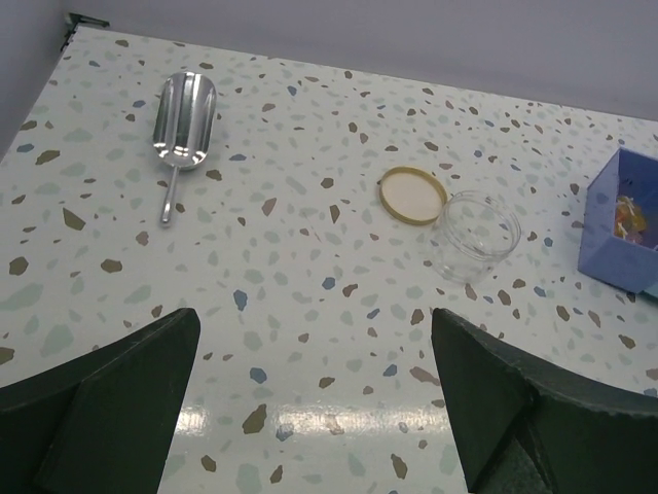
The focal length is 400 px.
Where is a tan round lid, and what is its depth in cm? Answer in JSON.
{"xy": [412, 196], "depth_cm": 49.5}
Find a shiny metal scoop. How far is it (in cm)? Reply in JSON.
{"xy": [186, 112], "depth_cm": 42.8}
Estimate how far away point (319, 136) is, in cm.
52.2
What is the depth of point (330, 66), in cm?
61.5
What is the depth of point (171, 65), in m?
0.541
